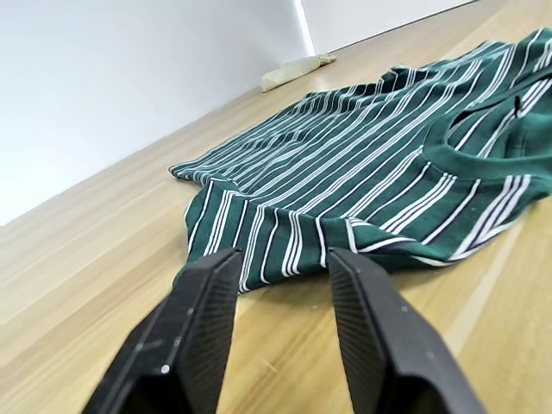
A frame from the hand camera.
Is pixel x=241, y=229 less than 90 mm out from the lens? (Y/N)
N
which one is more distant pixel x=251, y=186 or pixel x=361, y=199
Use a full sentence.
Between pixel x=251, y=186 and pixel x=361, y=199, the object deeper in the scene is pixel x=251, y=186.
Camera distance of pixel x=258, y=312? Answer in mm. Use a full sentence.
The range from the camera to pixel x=258, y=312 is 151 mm.
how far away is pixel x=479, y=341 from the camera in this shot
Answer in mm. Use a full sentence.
The z-distance from the camera to pixel x=479, y=341 is 105 mm.
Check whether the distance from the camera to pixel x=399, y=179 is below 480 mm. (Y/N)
Y
